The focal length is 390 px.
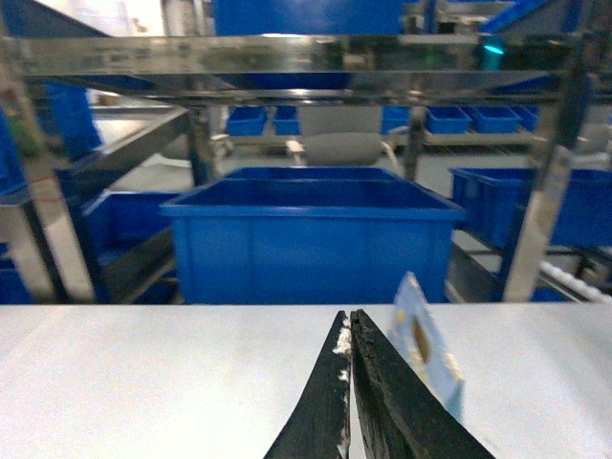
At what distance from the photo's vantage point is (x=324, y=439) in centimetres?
6.1

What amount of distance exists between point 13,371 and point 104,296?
0.525 feet

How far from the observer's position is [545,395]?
42.3cm

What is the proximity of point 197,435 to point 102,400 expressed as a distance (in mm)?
124

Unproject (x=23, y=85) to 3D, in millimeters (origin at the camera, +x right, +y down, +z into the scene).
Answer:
(-337, -174, 441)

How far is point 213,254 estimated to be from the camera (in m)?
0.609

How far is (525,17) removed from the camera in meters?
0.542

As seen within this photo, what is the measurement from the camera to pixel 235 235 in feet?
1.957

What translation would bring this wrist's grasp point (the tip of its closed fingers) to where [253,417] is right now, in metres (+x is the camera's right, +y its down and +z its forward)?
(-0.074, 0.166, 0.300)

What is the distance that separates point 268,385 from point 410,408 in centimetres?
40.2

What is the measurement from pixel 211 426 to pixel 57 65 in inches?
17.02

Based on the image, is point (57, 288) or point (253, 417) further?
point (57, 288)

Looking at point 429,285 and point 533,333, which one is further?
point 429,285

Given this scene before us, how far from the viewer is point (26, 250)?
0.543 meters

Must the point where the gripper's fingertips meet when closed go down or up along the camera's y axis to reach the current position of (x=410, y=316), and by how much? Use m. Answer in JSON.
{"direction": "down", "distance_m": 0.048}

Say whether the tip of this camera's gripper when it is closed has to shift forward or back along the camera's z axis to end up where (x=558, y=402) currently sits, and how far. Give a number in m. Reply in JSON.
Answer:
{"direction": "forward", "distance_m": 0.315}

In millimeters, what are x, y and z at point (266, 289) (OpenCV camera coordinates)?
(-81, 85, 625)

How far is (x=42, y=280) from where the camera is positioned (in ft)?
1.847

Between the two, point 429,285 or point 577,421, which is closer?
point 577,421

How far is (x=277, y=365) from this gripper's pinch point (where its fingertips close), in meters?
0.392

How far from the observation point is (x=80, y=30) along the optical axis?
608 mm

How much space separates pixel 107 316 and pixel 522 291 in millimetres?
596

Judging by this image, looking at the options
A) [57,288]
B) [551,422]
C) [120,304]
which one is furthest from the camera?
[120,304]

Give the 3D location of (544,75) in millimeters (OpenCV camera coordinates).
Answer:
(261, -185, 440)

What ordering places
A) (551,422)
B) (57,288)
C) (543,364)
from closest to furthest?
(551,422)
(543,364)
(57,288)

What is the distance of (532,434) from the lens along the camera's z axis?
1.250 ft

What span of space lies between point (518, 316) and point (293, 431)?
561mm
